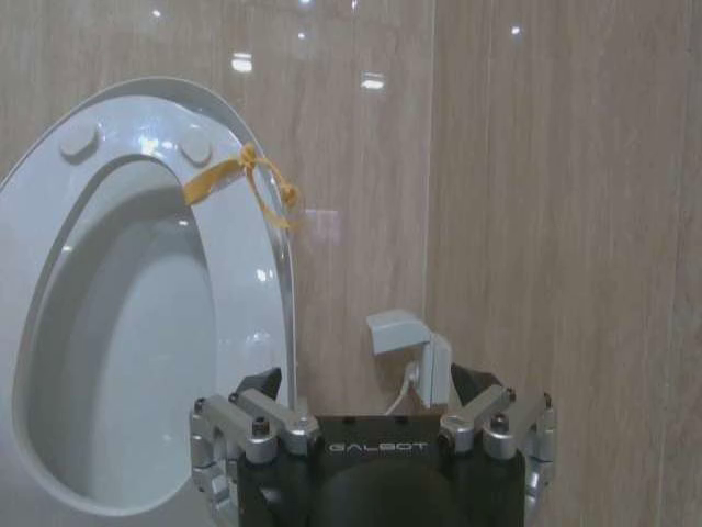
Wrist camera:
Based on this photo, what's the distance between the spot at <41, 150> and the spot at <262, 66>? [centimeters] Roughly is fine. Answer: 44 centimeters
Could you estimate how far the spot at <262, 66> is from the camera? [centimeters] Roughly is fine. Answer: 76 centimeters
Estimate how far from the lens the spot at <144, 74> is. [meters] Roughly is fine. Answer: 0.71 meters
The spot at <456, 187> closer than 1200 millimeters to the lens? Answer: yes
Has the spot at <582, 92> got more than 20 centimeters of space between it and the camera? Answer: yes
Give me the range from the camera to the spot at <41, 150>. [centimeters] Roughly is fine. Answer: 41 centimeters
